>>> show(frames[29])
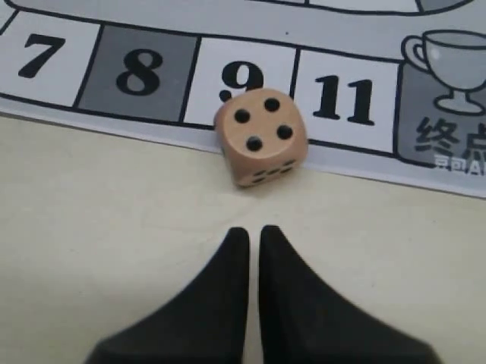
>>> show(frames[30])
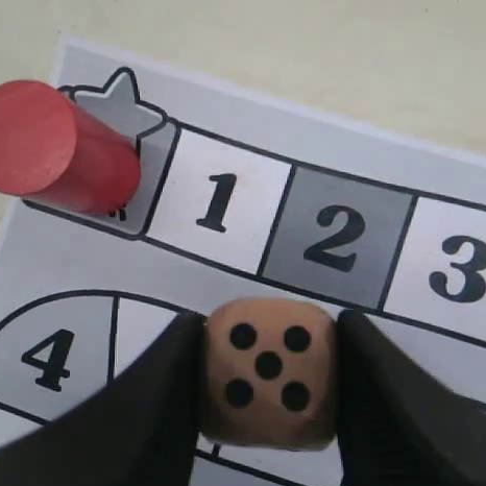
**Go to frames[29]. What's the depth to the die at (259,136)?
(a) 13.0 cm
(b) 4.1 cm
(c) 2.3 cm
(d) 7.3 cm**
(a)

